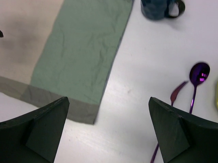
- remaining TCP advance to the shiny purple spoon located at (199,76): 11.7 centimeters
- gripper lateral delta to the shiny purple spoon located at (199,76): 20.0 centimeters to the right
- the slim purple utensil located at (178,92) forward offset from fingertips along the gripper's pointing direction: 10.1 centimeters
